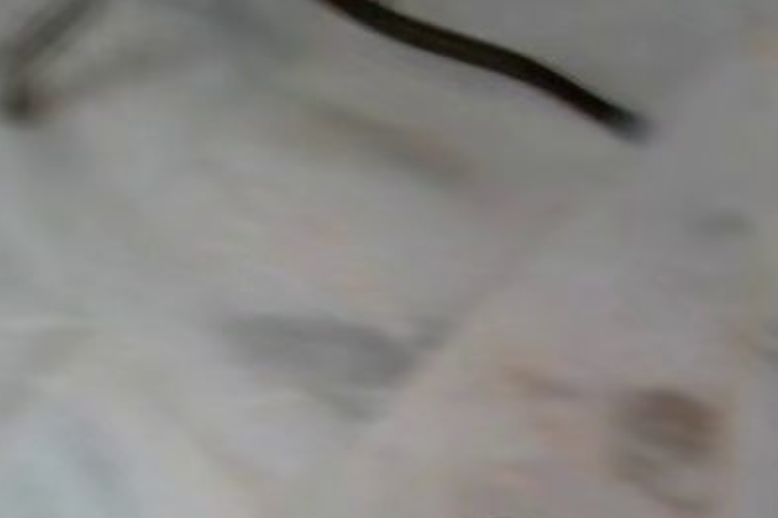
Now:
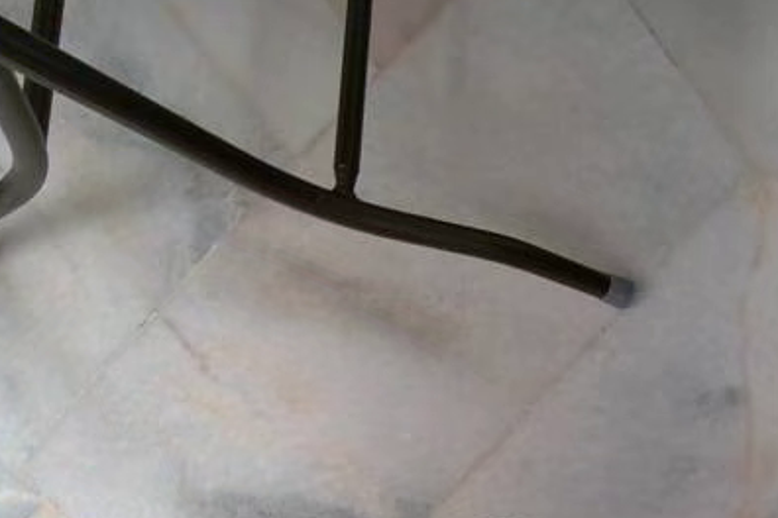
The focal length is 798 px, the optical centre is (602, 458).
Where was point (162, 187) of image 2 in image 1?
[211, 49]
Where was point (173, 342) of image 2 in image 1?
[215, 179]
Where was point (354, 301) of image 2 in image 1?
[386, 142]
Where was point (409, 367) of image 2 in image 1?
[436, 198]
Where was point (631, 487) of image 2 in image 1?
[640, 299]
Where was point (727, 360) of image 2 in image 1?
[726, 190]
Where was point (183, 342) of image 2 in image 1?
[224, 179]
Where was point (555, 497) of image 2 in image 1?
[569, 307]
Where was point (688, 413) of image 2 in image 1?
[692, 235]
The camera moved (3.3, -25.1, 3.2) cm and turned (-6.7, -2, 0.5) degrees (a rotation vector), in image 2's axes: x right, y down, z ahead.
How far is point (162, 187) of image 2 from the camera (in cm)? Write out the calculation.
In image 1: (211, 49)
Lens distortion: small
Without the rotation = (211, 49) rotated by (6.7, 2, -0.5) degrees = (215, -65)
Disparity in y = -65 - 187 = -252 px
Pixels from centre = -65 - 458 = -523 px
Depth = (focal length × move down - pixels from centre × move ahead) / disparity = (798 × (-25.1) - (-523) × 3.2) / (-252) = (-20029.8 - (-1673.6)) / (-252) = -18356.2 / (-252) = 72.8 cm
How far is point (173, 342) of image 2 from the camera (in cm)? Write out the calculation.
In image 1: (215, 179)
Lens distortion: small
Without the rotation = (215, 179) rotated by (6.7, 2, -0.5) degrees = (228, 79)
Disparity in y = 79 - 342 = -263 px
Pixels from centre = 79 - 458 = -379 px
Depth = (focal length × move down - pixels from centre × move ahead) / disparity = (798 × (-25.1) - (-379) × 3.2) / (-263) = (-20029.8 - (-1212.8)) / (-263) = -18817 / (-263) = 71.5 cm
